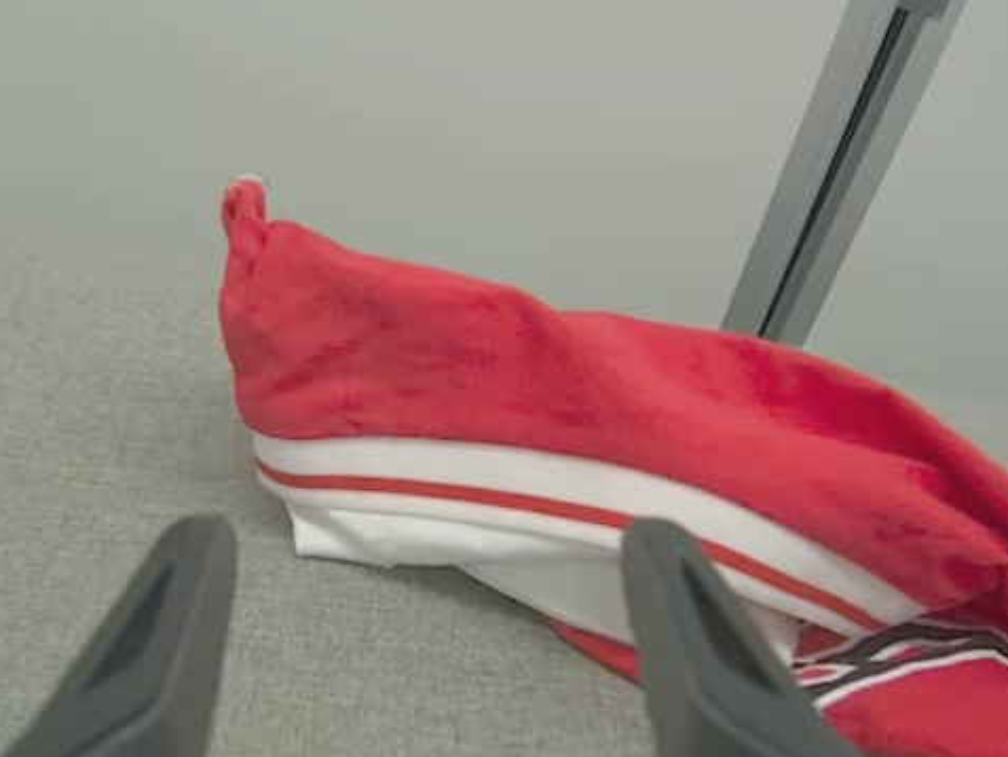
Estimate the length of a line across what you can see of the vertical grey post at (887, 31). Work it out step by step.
Actual span ~ 6.5 cm
Opposite edges: (845, 12), (940, 55)
Span in pixels = sqrt((940 - 845)**2 + (55 - 12)**2) = 104 px
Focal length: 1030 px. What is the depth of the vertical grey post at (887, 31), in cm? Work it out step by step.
Depth = focal length * actual span / span in pixels = 1030 * 6.5 / 104 = 64.4 cm
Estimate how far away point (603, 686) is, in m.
0.23
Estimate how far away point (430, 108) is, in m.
0.65
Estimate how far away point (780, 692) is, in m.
0.08
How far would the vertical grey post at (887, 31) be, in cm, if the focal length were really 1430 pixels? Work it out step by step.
Depth = focal length * actual span / span in pixels = 1430 * 6.5 / 104 = 89.4 cm
